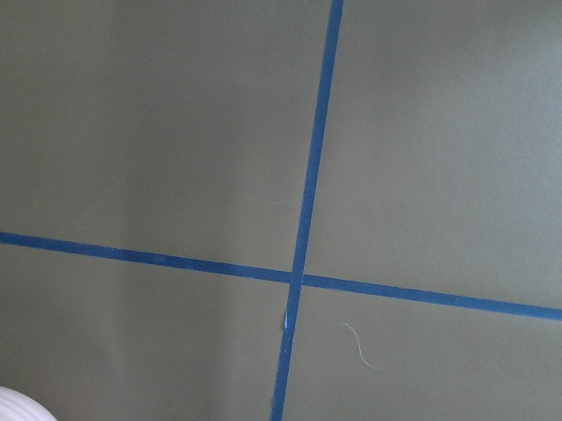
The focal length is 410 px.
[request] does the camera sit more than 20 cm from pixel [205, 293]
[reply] Yes
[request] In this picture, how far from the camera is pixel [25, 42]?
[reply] Around 34.4 cm
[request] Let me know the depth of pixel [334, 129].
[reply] Around 34.8 cm
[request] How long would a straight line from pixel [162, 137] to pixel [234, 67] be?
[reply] Around 8.5 cm
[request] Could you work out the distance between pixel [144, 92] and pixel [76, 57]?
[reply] Around 6.5 cm
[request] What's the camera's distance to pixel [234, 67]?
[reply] Around 34.6 cm
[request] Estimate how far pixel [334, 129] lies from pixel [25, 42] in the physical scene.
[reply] Around 27.4 cm
